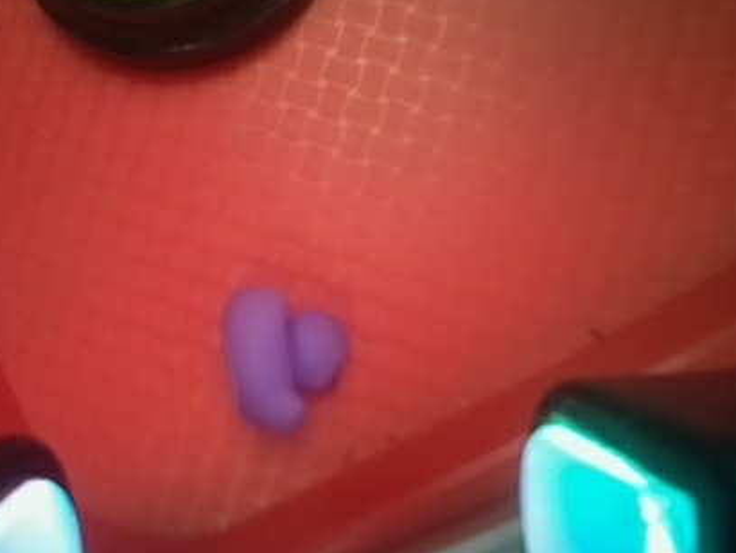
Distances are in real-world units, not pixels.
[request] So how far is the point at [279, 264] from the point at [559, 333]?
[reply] 68 mm
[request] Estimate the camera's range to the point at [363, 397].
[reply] 141 mm
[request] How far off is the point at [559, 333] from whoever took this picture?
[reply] 143 mm
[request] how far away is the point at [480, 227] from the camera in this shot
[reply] 143 mm
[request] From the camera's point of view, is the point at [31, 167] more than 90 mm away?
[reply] Yes
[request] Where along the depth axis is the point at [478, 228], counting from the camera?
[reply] 143 mm
